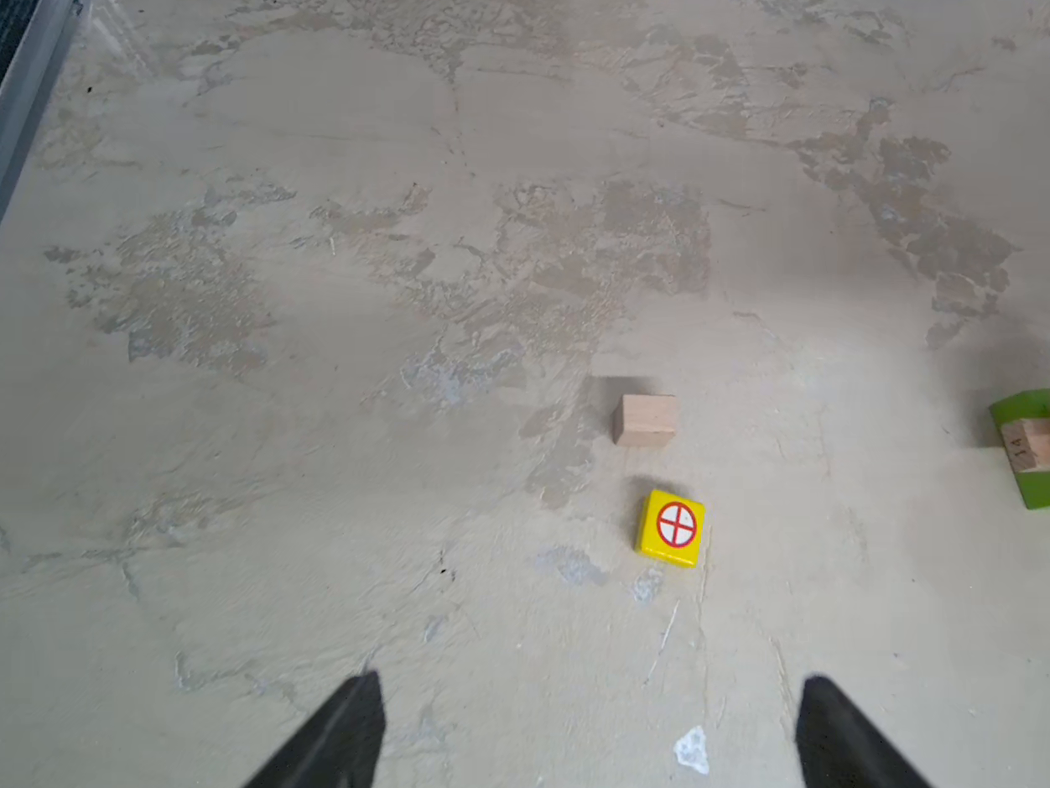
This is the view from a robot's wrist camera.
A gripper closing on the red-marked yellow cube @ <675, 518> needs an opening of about 0.03 meters.
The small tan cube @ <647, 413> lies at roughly 0.30 meters from the camera.
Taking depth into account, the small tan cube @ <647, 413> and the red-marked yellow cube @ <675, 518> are 0.05 meters apart.
